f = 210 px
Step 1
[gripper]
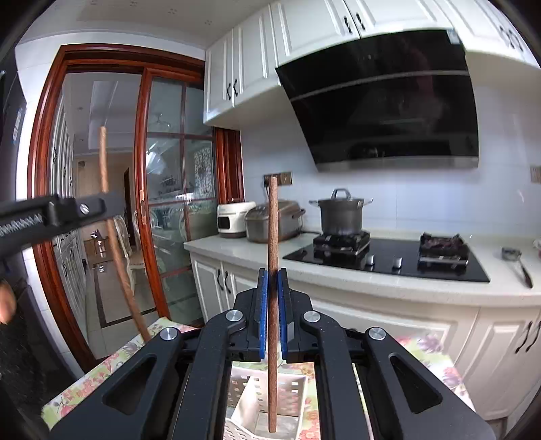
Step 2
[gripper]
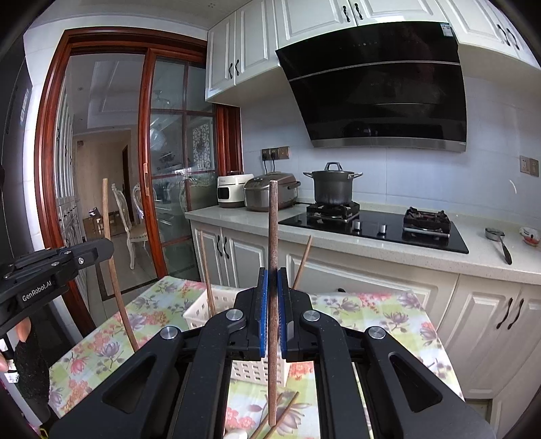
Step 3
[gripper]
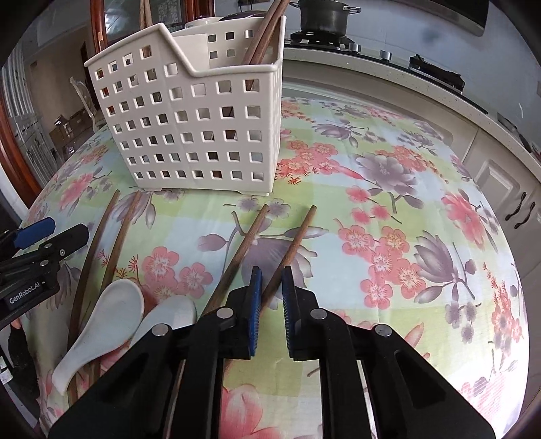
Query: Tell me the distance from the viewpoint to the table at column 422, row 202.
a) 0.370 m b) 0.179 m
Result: b
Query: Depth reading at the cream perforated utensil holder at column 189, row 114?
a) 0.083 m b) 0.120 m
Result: b
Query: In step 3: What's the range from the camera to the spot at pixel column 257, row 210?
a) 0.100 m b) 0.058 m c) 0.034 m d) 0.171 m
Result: d
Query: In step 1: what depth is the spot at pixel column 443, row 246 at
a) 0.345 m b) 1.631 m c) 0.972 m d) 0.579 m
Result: d
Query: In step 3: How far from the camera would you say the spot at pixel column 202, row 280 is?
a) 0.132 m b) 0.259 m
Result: a
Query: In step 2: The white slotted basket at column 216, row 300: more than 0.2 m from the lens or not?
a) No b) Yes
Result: b
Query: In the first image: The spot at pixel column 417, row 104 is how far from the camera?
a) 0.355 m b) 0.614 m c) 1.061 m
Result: b
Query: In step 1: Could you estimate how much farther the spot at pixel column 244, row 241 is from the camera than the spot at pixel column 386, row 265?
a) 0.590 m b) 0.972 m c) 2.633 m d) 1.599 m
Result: a
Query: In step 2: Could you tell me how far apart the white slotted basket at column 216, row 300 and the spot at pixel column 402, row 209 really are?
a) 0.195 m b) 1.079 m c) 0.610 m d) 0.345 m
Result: b
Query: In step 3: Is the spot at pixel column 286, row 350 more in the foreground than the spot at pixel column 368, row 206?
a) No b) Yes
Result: b
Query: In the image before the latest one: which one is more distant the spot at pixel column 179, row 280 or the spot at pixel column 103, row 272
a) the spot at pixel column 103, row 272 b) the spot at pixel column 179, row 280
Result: a
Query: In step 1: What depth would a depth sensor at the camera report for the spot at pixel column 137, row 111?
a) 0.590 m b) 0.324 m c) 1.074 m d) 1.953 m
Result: c
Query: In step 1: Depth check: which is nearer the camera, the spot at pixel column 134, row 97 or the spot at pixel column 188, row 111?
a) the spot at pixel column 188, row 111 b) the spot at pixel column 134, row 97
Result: a
